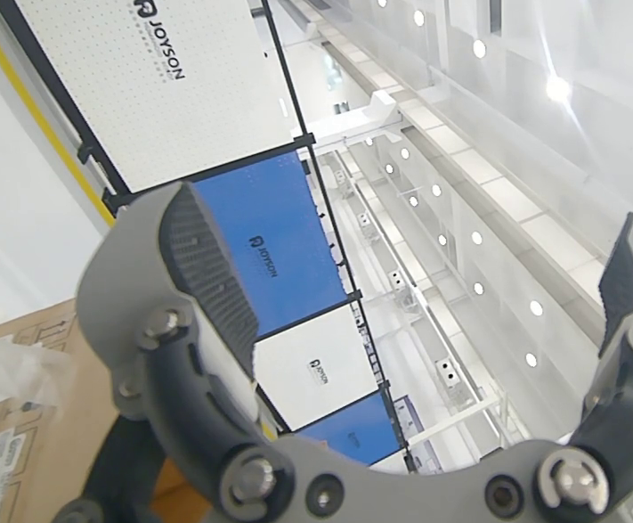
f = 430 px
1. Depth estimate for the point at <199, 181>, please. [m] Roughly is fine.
2.7 meters.
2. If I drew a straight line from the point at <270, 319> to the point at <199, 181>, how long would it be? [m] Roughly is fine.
1.3 meters.
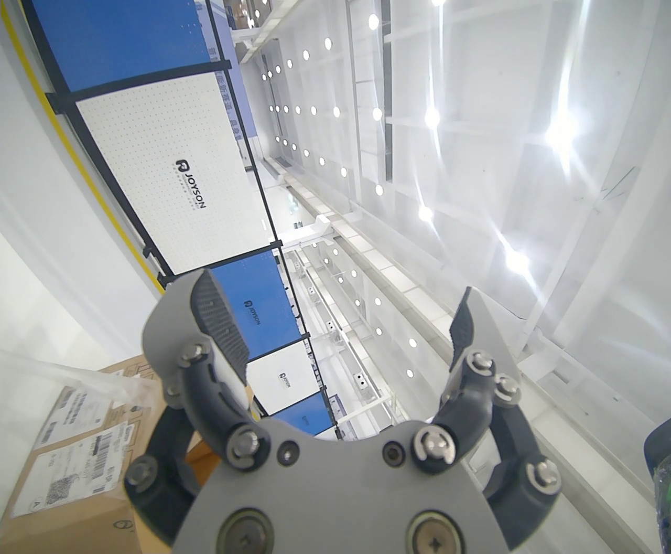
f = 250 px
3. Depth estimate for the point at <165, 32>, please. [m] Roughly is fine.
1.5 meters.
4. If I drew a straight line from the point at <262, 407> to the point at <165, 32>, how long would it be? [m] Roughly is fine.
4.5 meters.
